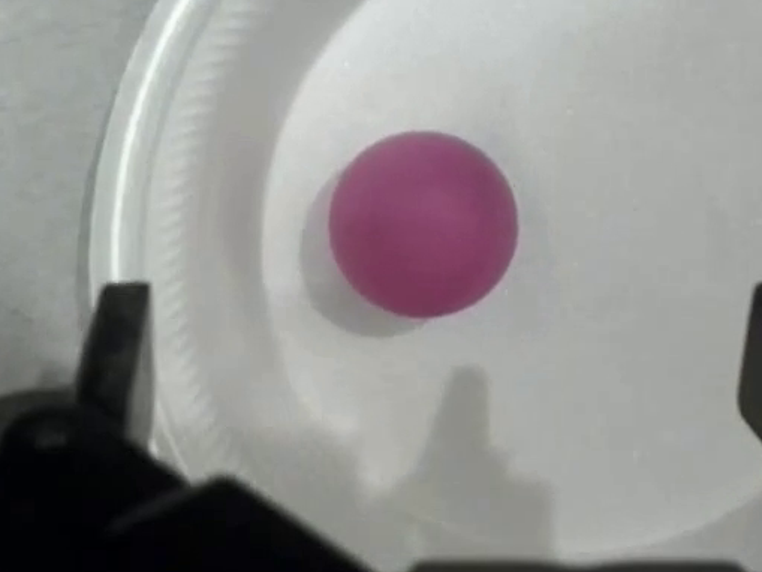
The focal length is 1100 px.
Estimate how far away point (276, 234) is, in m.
0.258
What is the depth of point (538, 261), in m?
0.263
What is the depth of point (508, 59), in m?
0.254
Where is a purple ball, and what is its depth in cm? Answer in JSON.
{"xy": [422, 225], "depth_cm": 23.0}
